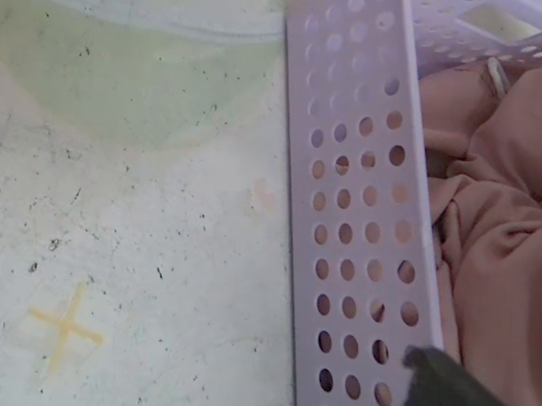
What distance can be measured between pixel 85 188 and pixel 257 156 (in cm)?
10.0

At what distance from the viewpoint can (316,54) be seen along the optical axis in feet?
0.97

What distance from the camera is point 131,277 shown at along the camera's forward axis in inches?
9.32

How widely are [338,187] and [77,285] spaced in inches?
5.06

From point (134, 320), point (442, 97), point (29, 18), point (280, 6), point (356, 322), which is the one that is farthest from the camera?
point (442, 97)

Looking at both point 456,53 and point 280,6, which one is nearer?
point 280,6

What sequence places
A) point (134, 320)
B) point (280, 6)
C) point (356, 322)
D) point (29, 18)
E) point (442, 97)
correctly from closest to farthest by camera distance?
point (29, 18)
point (134, 320)
point (356, 322)
point (280, 6)
point (442, 97)

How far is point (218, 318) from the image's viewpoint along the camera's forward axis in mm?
267

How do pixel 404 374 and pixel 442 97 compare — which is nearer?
pixel 404 374

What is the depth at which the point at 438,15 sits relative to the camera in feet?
1.09

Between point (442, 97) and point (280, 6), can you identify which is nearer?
point (280, 6)

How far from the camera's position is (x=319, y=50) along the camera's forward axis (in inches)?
11.55

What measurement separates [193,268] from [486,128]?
0.20 meters

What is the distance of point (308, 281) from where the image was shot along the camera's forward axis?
0.29 m

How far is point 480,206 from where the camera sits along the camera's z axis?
305 mm

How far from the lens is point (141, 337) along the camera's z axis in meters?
0.24

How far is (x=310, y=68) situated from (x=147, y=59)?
0.304ft

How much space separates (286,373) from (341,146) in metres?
0.10

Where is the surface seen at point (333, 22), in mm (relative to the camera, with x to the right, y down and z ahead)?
(32, -88, 286)

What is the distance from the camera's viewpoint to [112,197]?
0.23 m

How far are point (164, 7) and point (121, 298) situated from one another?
130 mm

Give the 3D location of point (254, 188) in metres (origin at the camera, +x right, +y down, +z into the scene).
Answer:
(-0.010, -0.008, 0.290)

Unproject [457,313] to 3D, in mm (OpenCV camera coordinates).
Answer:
(78, 42, 284)
